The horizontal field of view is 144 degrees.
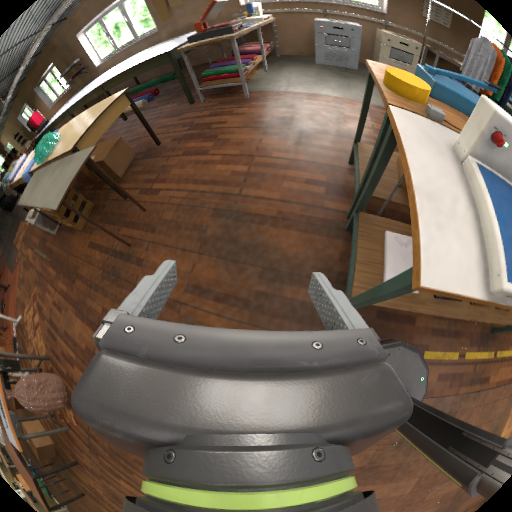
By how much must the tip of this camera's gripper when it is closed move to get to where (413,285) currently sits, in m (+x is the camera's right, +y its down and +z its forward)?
(0.298, 0.037, 0.129)

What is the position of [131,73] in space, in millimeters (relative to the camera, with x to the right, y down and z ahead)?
(-1677, -2458, 1561)

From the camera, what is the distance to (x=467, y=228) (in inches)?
10.84

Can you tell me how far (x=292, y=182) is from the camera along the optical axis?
1.398m

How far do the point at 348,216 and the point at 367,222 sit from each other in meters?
0.269

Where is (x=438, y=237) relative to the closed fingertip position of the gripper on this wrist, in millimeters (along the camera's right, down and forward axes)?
(370, -54, 123)

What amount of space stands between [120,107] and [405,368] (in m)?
2.747

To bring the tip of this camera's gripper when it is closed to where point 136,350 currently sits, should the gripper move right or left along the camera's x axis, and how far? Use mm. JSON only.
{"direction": "left", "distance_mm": 30}

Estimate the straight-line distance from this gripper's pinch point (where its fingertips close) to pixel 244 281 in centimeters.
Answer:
106.1

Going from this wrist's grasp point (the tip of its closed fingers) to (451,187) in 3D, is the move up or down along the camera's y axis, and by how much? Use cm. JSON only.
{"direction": "up", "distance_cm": 18.5}

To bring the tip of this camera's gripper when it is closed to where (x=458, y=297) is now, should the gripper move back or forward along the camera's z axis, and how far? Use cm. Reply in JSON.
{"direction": "forward", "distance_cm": 9.1}

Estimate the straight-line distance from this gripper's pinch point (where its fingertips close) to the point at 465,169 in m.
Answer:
0.652

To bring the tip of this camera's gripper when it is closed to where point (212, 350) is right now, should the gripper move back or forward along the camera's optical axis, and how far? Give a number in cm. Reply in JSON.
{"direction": "back", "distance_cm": 10.1}

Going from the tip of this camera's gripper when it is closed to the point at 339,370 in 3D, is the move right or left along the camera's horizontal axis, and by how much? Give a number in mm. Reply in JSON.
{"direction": "right", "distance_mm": 38}

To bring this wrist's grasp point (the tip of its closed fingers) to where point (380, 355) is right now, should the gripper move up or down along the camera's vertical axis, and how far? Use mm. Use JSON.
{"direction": "down", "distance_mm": 22}

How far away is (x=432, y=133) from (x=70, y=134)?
2561 millimetres

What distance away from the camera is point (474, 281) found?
0.240 metres

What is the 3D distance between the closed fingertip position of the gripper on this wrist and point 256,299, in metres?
1.031

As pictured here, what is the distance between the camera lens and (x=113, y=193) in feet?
5.751

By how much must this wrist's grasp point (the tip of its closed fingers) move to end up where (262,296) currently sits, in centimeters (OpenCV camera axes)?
(4.7, 21.8, 100.4)
